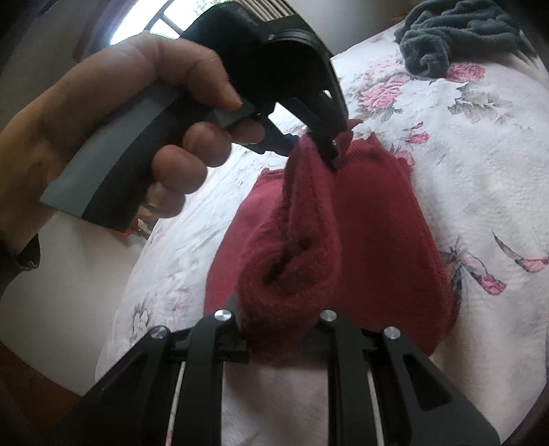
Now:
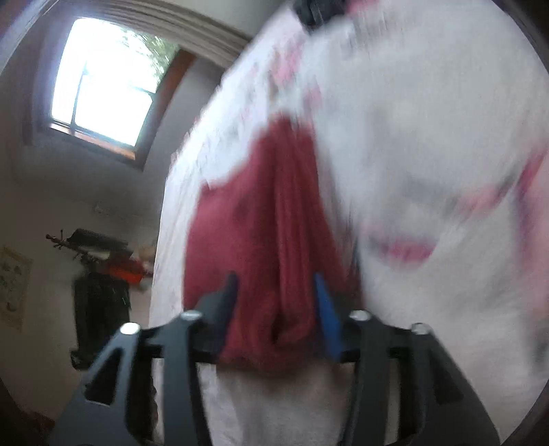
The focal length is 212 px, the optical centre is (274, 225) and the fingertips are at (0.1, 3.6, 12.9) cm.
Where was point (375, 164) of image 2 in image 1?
[476, 213]
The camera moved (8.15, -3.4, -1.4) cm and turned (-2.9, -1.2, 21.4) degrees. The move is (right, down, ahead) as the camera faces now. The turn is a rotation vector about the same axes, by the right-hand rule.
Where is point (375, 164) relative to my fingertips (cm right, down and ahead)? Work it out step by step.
In image 1: (476, 213)
Lens distortion: too large to triangulate
Estimated depth ≈ 11.5 cm
Right of the camera ≈ 6.2 cm
Down from the camera ≈ -3.7 cm
Offset = (right, down, depth) - fingertips = (6.2, -3.7, 11.5) - (0.1, 3.6, 12.9) = (6.1, -7.3, -1.4) cm
Between the fingers? no
